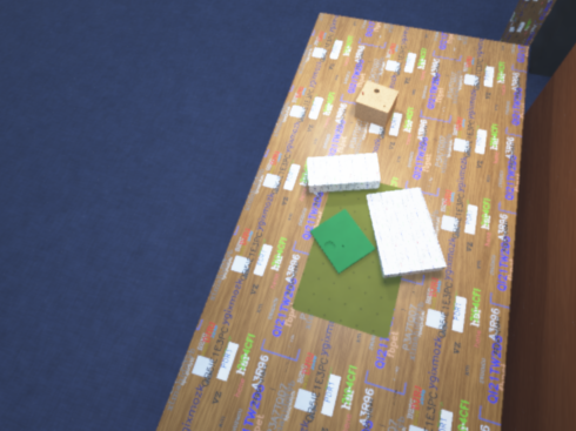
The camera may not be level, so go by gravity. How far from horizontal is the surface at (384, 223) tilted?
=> ~9°
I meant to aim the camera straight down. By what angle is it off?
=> ~22°
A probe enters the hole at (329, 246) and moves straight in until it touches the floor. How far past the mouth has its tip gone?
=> ~4 mm
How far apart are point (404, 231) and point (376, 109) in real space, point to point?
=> ~327 mm
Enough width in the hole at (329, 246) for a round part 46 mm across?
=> Nope
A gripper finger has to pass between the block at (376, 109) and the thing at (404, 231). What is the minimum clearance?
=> ~190 mm
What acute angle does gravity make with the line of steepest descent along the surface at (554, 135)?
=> ~0°
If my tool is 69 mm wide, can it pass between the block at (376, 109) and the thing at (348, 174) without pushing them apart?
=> Yep
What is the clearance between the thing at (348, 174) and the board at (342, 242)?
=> ~52 mm
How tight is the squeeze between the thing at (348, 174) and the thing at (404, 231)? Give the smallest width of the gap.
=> ~14 mm
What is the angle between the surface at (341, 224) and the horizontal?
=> ~0°
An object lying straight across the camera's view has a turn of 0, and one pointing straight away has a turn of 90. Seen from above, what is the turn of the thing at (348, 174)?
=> ~1°
